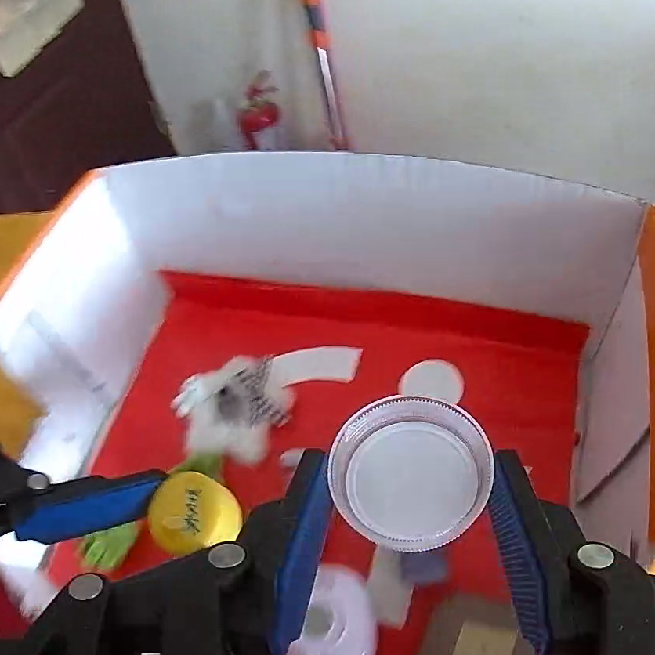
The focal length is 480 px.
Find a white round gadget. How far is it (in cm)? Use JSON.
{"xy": [412, 461], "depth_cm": 11.1}
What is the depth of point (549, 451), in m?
0.222
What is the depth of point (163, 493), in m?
0.163
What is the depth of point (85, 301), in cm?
22.4
